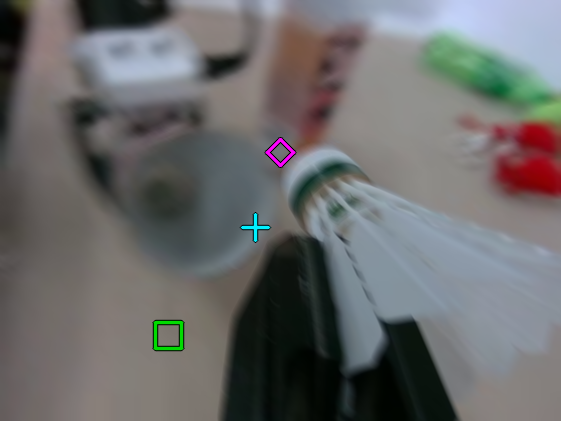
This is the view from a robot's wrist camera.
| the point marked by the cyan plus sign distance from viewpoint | 0.148 m |
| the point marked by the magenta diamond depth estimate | 0.321 m |
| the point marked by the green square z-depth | 0.212 m |
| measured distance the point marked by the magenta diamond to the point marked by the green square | 0.185 m |
